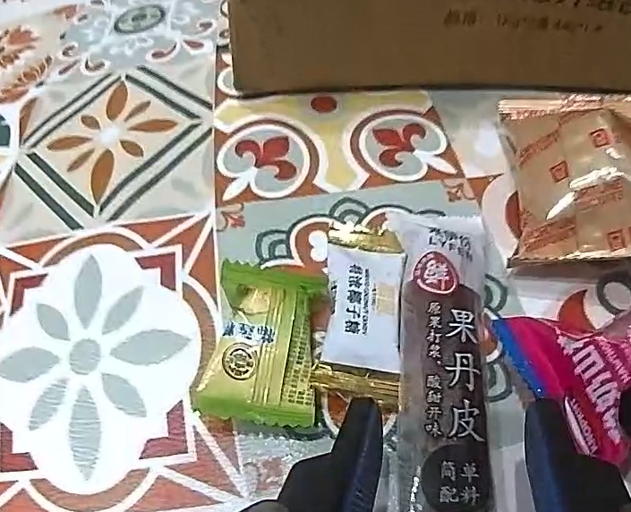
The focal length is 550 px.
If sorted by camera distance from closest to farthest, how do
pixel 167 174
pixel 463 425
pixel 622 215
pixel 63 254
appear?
pixel 463 425 < pixel 622 215 < pixel 63 254 < pixel 167 174

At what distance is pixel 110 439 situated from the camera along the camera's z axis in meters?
0.14

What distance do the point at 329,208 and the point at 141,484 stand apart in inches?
4.19

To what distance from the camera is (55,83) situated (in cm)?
24.1

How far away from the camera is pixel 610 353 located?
4.80 inches

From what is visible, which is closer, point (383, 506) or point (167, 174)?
point (383, 506)

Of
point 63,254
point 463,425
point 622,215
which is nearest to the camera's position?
point 463,425

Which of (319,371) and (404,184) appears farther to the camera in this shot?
(404,184)

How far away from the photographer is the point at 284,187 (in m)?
0.19

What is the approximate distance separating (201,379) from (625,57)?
22.0cm

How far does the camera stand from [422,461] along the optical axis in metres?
0.12

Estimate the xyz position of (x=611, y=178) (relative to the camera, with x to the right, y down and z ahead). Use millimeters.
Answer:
(89, -25, 148)

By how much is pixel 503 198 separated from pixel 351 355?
0.09 meters

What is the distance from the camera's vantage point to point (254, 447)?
138mm

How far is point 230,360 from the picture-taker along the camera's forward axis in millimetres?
141

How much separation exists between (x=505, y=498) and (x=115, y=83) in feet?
0.75

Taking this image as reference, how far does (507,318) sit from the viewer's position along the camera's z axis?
15.9cm

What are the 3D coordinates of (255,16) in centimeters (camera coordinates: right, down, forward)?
(-2.6, -8.6, 18.8)

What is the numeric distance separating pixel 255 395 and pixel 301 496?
0.05m

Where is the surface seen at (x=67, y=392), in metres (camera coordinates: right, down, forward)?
(-0.075, 0.038, 0.148)

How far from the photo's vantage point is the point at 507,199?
7.43 inches

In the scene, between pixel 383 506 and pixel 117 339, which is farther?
pixel 117 339
